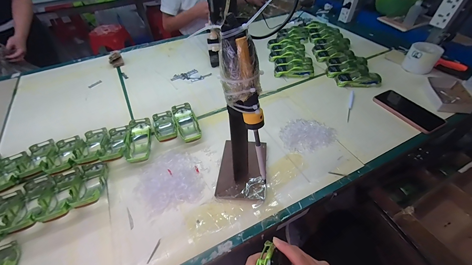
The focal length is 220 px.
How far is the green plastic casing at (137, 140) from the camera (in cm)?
53.2
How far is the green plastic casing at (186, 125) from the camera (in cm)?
56.8
